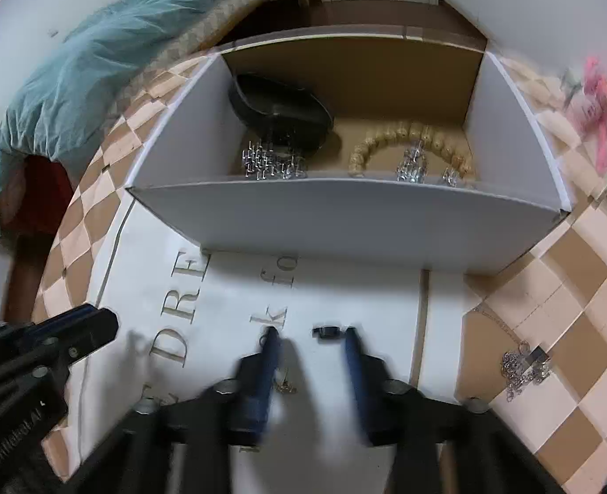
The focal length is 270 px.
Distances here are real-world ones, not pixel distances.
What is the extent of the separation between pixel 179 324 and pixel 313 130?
0.460 feet

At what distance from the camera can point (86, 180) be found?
245mm

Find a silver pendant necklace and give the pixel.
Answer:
[524, 365]

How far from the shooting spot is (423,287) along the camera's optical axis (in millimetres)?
128

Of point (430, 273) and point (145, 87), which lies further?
point (145, 87)

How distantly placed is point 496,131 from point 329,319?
0.458 feet

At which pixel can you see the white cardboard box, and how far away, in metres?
[348, 230], 0.108 metres

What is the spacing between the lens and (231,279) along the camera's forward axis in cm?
15.1

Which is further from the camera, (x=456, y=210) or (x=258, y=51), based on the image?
(x=258, y=51)

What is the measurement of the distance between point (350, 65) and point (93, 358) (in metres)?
0.28

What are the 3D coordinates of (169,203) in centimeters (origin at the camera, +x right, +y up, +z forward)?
(-5.9, 2.0, 10.8)

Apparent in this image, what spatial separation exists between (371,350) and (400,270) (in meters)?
0.04

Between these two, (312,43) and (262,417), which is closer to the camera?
(262,417)

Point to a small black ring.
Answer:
(326, 332)

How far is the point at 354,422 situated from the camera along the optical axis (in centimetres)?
10.8

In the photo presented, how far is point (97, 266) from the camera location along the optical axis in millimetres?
182

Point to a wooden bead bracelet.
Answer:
(405, 139)

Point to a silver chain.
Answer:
(271, 164)

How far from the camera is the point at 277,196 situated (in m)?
0.09

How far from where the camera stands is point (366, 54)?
0.14 m

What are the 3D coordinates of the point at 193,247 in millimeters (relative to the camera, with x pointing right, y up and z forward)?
(-71, 1, 167)

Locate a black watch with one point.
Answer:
(282, 108)

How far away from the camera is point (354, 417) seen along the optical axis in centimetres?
10.9
